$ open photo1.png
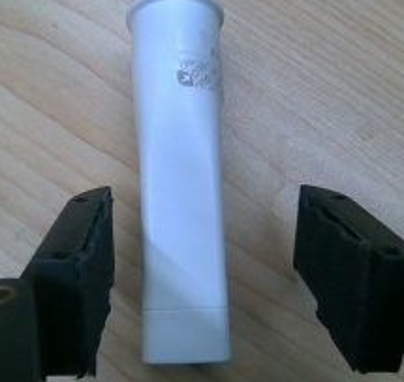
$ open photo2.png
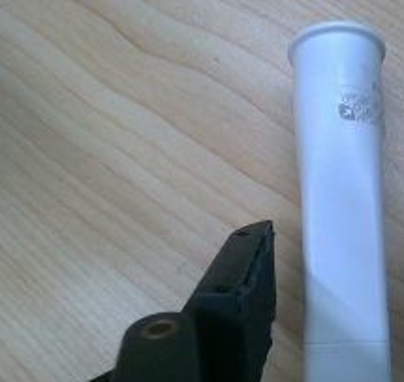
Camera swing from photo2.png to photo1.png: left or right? right
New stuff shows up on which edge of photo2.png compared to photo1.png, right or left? left
